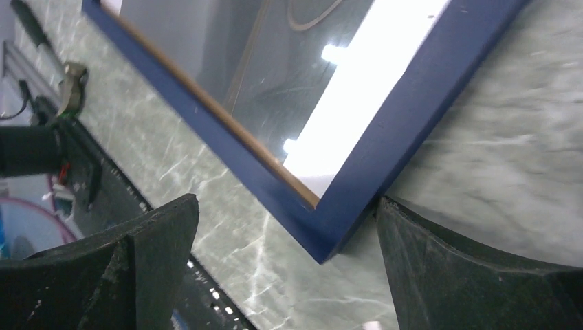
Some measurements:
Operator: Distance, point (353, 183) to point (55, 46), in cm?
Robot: 45.9 centimetres
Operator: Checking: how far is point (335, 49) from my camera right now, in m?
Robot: 0.157 metres
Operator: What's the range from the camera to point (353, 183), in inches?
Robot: 5.8 inches
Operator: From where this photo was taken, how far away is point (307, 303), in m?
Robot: 0.187 metres
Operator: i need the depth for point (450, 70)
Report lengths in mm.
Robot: 121 millimetres
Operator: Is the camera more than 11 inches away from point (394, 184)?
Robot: no
